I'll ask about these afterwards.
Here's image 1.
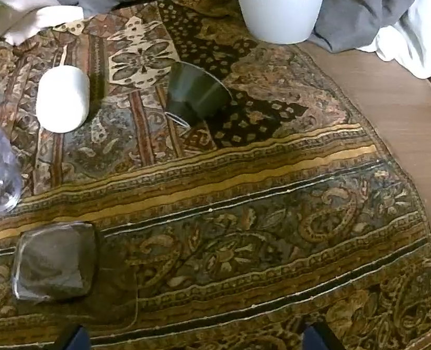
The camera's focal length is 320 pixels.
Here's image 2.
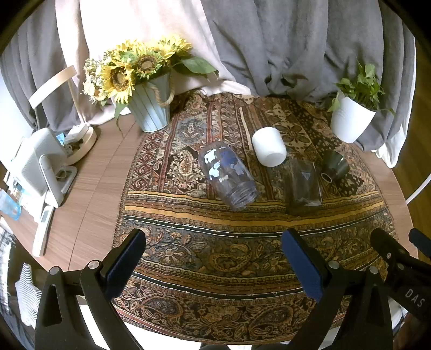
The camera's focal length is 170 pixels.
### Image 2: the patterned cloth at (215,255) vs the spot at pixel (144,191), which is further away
The spot at pixel (144,191) is deeper.

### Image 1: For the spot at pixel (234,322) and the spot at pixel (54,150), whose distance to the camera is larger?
The spot at pixel (54,150).

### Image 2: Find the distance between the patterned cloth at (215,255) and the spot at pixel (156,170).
It's about 23.1 centimetres.

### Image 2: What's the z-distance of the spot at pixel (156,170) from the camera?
It's about 36.9 centimetres away.

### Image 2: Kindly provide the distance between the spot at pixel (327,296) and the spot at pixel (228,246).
I get 22.1 centimetres.

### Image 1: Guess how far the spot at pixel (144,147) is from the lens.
34.0 centimetres.

